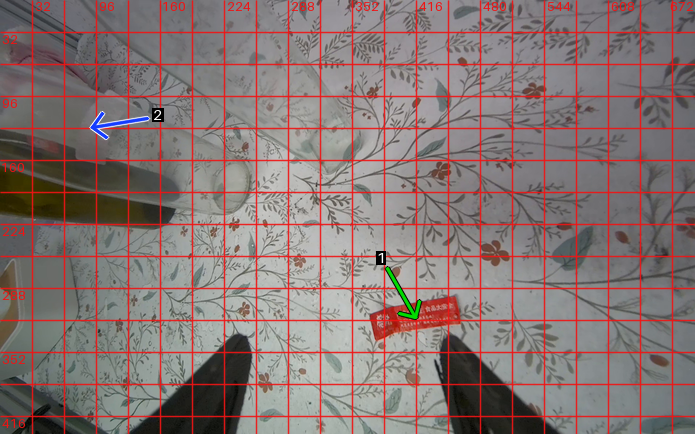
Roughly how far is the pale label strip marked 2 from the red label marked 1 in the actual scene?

Roughly 28.4 centimetres

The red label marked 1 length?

Roughly 7.3 centimetres

